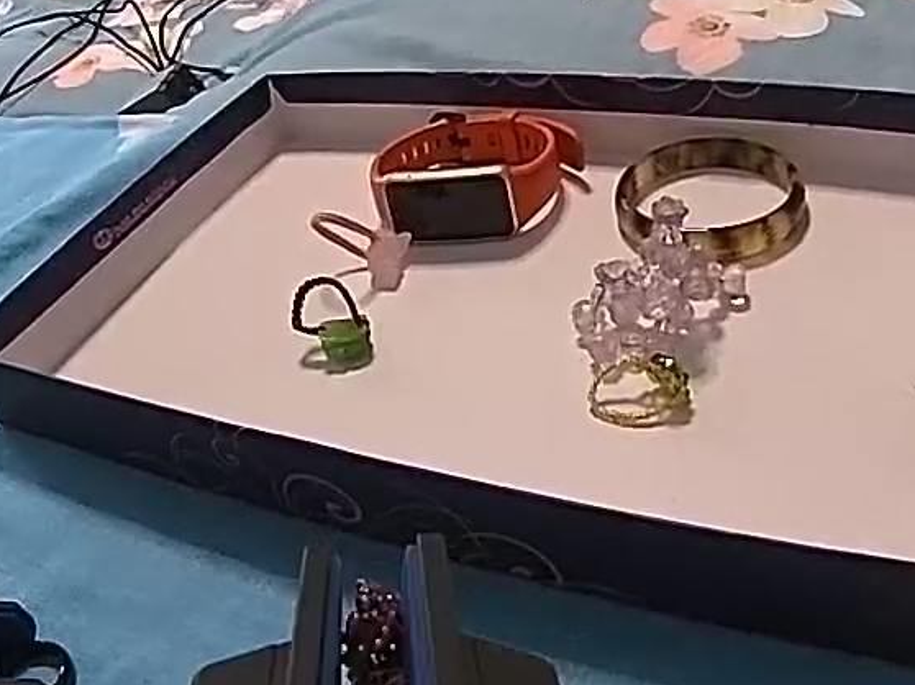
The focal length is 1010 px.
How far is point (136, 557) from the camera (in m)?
0.26
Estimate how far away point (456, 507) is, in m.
0.21
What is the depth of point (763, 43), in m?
0.52
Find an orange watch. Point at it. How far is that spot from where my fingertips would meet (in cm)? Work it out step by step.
Where the fingertips would meet: at (372, 608), depth ≈ 12.9 cm
Orange watch: at (471, 176), depth ≈ 31.4 cm
Ahead = object depth − fingertip depth = 31.4 − 12.9 = 18.5 cm
Right of the fingertips ≈ 3.3 cm
Down from the fingertips ≈ -8.5 cm
Straight-line distance = √(ahead² + right² + down²) = √(18.5² + 3.3² + (-8.5)²) = 20.6 cm
